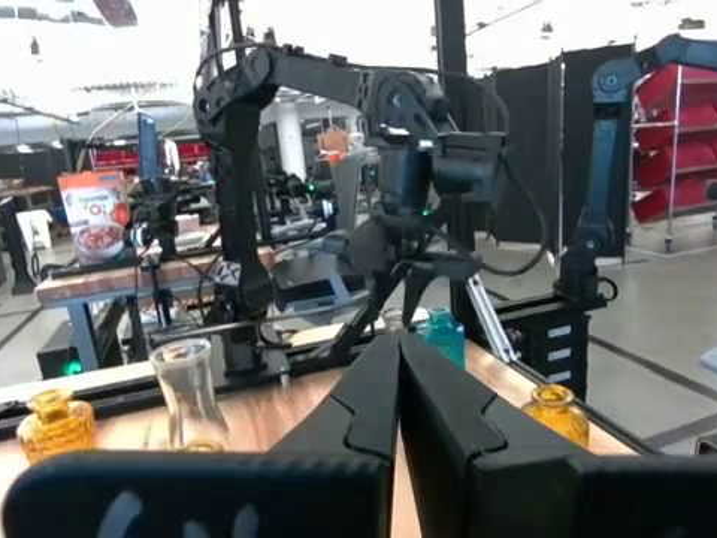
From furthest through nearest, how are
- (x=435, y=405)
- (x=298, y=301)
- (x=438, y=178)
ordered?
(x=298, y=301) → (x=438, y=178) → (x=435, y=405)

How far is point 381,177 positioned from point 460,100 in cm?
27.4

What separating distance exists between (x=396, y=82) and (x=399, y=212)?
0.13 metres

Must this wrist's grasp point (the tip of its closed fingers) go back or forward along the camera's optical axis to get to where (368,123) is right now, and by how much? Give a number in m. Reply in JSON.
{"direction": "forward", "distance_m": 0.409}

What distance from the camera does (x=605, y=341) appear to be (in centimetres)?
280.9

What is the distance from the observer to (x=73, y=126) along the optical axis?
462.1 cm

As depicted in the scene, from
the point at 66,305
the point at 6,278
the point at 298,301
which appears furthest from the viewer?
the point at 6,278

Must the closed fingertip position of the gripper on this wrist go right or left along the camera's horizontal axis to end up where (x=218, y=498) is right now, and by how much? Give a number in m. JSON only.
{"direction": "left", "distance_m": 0.020}

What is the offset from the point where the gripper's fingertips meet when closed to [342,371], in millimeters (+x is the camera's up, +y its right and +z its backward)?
(-135, -34, -625)

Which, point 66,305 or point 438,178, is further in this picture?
point 66,305

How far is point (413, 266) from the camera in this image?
0.54m

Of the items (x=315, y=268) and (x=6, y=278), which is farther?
(x=6, y=278)

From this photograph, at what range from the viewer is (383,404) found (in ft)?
0.23

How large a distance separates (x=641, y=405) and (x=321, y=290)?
60.34 inches

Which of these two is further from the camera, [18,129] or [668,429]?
[18,129]

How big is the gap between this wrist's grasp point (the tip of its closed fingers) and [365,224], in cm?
44.4

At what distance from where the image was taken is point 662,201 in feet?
15.42

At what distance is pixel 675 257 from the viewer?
14.064 feet

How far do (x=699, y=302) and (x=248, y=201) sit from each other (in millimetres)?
3546

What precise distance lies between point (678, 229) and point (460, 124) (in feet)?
17.81

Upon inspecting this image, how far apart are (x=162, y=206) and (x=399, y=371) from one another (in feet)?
5.87

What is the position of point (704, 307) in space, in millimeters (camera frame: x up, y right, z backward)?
(-250, 2274, -3157)

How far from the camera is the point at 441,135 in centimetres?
49.5

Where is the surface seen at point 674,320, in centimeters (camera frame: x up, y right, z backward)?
(-32.1, 196.9, -299.4)

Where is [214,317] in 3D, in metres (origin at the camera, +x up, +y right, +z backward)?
(-0.071, -0.210, -0.703)

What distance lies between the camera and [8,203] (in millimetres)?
4743

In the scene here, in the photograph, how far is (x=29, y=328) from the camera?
153.56 inches
